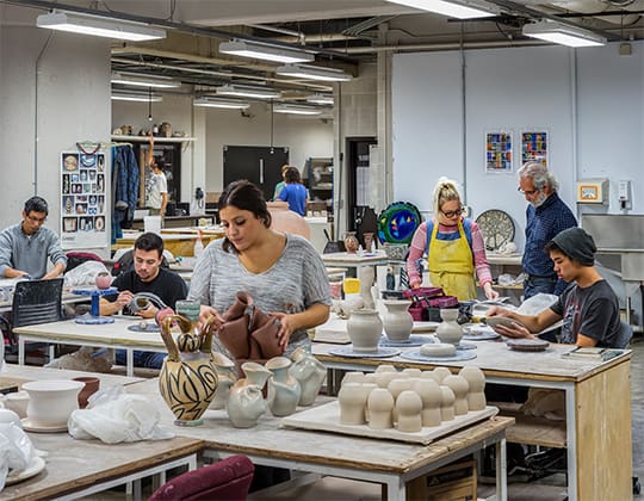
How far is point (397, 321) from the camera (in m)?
5.293
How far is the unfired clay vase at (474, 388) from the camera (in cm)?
369.7
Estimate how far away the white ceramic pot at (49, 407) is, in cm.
349.8
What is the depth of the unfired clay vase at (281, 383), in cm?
372.9
